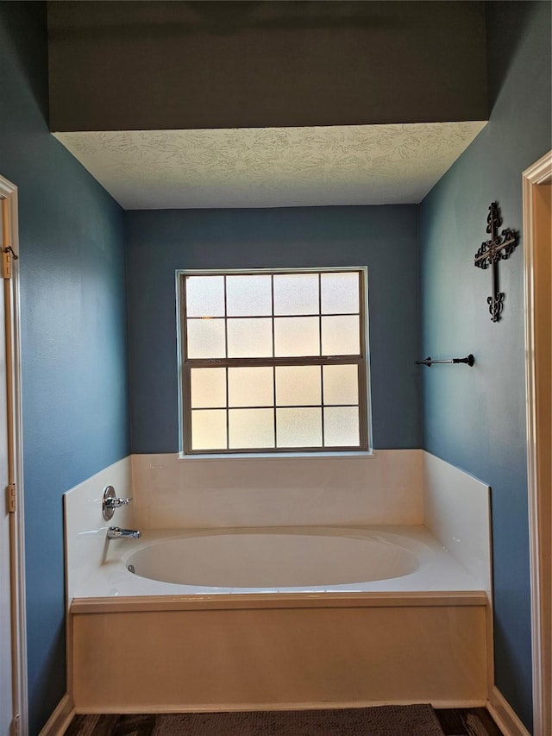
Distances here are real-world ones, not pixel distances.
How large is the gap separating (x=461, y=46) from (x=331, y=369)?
6.02 ft

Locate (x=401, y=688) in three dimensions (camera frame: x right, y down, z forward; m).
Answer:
(0.53, 1.35, 2.28)

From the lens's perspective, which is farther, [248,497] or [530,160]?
[248,497]

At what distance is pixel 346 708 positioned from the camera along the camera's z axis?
7.41 feet

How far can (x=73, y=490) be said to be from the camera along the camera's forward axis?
2.35 meters

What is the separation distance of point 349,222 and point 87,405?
6.05ft

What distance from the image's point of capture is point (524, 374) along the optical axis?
192cm

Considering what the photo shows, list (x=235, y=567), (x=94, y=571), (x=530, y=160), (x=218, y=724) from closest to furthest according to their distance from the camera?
(x=530, y=160) → (x=218, y=724) → (x=94, y=571) → (x=235, y=567)

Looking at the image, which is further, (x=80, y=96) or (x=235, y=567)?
(x=235, y=567)

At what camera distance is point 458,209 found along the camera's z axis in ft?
8.48

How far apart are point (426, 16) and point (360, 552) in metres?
2.57

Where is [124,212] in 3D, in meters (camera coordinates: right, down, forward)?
(-0.91, -0.94, 3.28)

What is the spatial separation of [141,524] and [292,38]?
2.66 meters

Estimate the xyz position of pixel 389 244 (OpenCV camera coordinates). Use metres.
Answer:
(0.69, -0.75, 3.29)

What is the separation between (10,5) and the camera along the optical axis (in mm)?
1904

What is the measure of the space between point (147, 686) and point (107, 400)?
1349 millimetres

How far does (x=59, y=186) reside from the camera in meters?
2.29

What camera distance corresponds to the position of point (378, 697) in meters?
2.28

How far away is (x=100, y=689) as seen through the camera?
90.6 inches

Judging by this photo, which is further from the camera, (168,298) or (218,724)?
(168,298)

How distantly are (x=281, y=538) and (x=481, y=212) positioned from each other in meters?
2.01

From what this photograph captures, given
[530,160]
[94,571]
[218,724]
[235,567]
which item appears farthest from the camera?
[235,567]

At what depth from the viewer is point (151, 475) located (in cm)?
328
